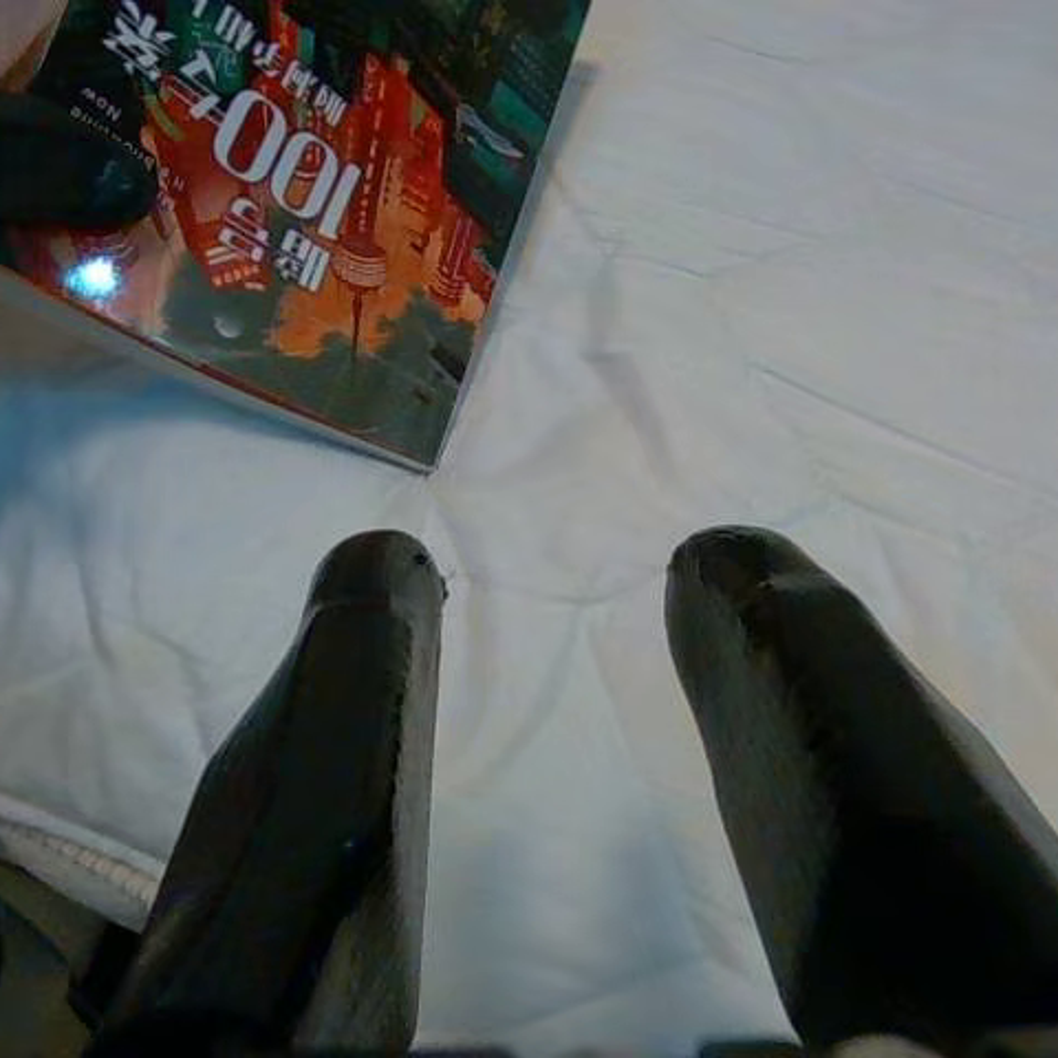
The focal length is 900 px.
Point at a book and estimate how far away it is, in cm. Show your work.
Pixel: (342, 148)
Edge pixels: (45, 61), (511, 238)
Apparent span = √((511 − 45)² + (238 − 61)²) = 498 px
True span ≈ 14.4 cm
Depth = focal length × true span ÷ apparent span = 900 × 14.4 ÷ 498 = 26.0 cm
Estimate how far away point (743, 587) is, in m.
0.084
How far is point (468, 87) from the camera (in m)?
0.299
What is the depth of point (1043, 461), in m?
0.256
